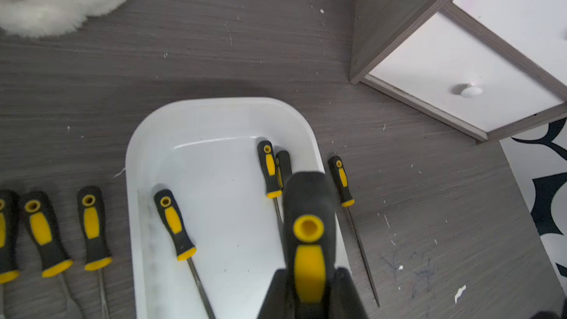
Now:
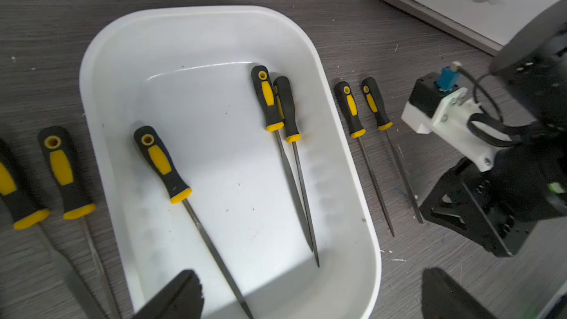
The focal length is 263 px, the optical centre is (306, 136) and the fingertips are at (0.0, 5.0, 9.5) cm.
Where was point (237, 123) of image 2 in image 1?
[243, 190]
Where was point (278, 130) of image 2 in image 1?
[276, 197]
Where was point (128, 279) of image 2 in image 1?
out of view
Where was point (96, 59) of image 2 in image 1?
[140, 138]
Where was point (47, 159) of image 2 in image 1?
[80, 214]
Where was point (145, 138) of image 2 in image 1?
[163, 200]
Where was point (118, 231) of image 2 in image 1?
[136, 283]
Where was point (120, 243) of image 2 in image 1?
[136, 295]
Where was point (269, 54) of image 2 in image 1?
[274, 132]
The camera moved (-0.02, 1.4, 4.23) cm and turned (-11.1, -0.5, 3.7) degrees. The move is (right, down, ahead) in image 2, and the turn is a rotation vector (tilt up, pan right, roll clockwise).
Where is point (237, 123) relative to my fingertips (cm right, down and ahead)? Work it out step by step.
Match in image 1: (243, 190)
Lens distortion: small, but non-square pixels can throw off triangulation
Depth by eye ≈ 24.5 cm
Right of the camera = (x − centre x) × depth ÷ focal length = (237 − 306) × 24.5 ÷ 263 = -6.4 cm
Down from the camera = (y − centre y) × depth ÷ focal length = (123 − 136) × 24.5 ÷ 263 = -1.2 cm
Offset = (right, down, depth) − fingertips = (-6.4, -1.2, 24.5) − (0.0, 5.0, 9.5) = (-6.4, -6.2, 15.0) cm
Between the fingers? no
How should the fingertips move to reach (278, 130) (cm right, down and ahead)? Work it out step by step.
Match in image 1: (276, 197)
Lens distortion: small, but non-square pixels can throw off triangulation
Depth by eye ≈ 25.5 cm
Right of the camera = (x − centre x) × depth ÷ focal length = (278 − 306) × 25.5 ÷ 263 = -2.7 cm
Down from the camera = (y − centre y) × depth ÷ focal length = (130 − 136) × 25.5 ÷ 263 = -0.6 cm
Offset = (right, down, depth) − fingertips = (-2.7, -0.6, 25.5) − (0.0, 5.0, 9.5) = (-2.7, -5.6, 16.0) cm
Between the fingers? no
